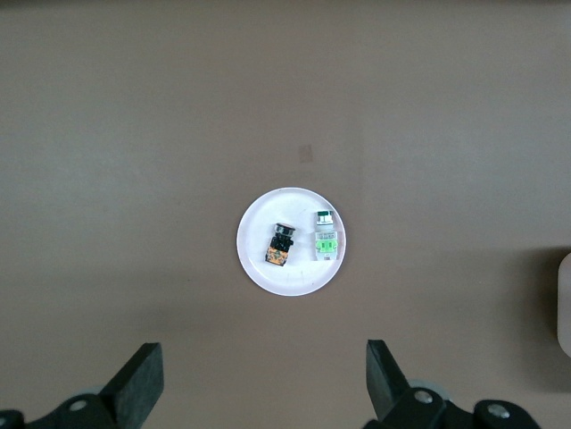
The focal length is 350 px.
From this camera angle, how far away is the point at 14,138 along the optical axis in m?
0.599

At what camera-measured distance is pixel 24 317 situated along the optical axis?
2.010ft

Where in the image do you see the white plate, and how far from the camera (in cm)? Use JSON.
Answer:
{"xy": [303, 268], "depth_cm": 60.3}

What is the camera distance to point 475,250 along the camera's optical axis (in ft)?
1.962

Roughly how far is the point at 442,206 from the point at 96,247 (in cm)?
60.8

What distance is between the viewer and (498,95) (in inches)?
23.08

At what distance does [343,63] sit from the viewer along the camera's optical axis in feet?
1.927

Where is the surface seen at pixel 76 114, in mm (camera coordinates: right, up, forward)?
(-369, 180, 597)

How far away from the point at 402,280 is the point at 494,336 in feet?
0.631

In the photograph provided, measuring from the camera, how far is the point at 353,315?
0.606 m

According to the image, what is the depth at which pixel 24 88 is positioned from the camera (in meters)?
0.596

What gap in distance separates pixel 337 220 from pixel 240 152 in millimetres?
203

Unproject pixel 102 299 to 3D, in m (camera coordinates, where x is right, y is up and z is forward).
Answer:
(-0.331, -0.144, 0.610)

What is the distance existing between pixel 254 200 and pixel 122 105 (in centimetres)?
28.3

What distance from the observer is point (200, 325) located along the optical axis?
24.02 inches
